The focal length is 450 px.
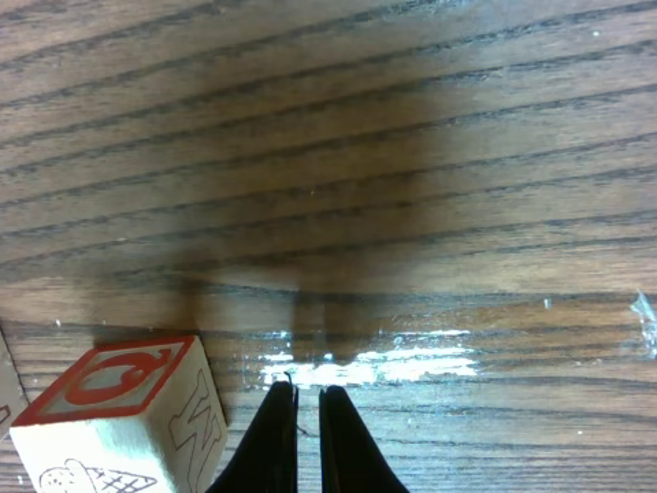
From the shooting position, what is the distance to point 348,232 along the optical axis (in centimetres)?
9.6

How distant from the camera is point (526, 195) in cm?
9.1

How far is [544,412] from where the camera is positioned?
0.355 ft

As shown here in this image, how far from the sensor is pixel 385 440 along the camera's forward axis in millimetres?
114

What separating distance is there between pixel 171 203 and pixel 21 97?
3.8cm

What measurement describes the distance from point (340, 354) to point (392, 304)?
1.8 centimetres

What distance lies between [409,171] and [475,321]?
0.124 ft

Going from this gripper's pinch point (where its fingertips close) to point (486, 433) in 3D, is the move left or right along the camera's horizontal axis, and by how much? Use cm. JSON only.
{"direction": "right", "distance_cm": 4.1}

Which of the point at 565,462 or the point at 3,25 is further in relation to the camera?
the point at 565,462

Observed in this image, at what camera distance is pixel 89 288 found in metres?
0.106

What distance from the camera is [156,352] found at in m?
0.102

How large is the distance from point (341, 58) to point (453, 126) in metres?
0.026

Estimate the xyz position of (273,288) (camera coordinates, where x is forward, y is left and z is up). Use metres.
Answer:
(0.102, 0.013, -0.010)

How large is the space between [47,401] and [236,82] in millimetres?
75

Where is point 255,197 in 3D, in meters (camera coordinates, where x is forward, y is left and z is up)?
(0.095, 0.016, 0.010)

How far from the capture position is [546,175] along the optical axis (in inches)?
3.52

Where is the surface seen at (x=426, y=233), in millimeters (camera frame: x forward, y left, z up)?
(95, -21, 3)

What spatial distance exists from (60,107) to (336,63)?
0.059 metres

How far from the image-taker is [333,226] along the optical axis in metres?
0.096

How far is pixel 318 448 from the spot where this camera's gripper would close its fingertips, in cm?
2.9

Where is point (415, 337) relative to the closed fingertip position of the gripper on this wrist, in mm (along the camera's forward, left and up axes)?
(9, -22, 13)

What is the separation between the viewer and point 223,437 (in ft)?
0.366

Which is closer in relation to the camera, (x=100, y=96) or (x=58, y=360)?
(x=100, y=96)

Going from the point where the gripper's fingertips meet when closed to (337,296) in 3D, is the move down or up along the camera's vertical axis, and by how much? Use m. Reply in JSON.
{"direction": "up", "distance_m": 0.023}
